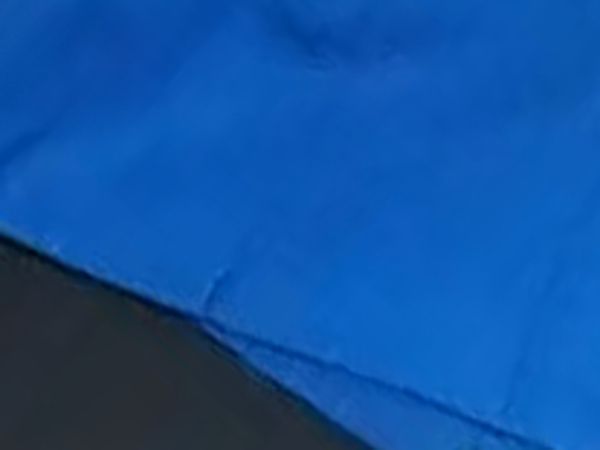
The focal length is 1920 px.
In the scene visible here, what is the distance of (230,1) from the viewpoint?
0.730 meters

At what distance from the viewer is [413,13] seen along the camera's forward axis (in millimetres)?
731

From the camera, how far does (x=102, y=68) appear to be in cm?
71.8

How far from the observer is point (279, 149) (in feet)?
2.315

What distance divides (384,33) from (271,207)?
0.279 ft

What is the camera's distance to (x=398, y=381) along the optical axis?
26.34 inches

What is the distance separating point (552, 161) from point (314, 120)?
89mm

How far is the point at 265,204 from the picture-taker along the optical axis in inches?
27.44

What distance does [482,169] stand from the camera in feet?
2.313

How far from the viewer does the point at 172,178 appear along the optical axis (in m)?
0.703

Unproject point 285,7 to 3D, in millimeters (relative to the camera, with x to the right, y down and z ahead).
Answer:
(-6, -83, 731)

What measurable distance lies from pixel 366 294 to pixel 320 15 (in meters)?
0.115

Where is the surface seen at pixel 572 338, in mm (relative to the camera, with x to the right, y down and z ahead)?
(96, 40, 674)

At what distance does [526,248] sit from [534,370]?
48 mm

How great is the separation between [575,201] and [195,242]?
0.455 ft

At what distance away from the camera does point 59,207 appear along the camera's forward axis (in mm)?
702

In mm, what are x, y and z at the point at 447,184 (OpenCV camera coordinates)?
(54, -15, 702)
